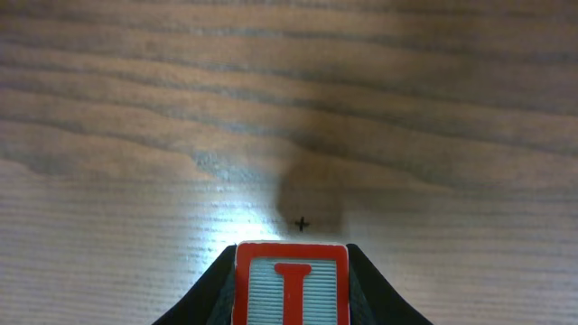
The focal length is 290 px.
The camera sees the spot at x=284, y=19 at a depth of 12 cm.
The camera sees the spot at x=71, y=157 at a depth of 13 cm.
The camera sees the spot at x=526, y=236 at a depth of 12 cm.
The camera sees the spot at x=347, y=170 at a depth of 12 cm.
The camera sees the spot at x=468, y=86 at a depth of 12 cm.
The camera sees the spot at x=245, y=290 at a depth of 8 cm.
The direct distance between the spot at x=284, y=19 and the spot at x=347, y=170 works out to 7 cm.
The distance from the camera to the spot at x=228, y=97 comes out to 13 cm.
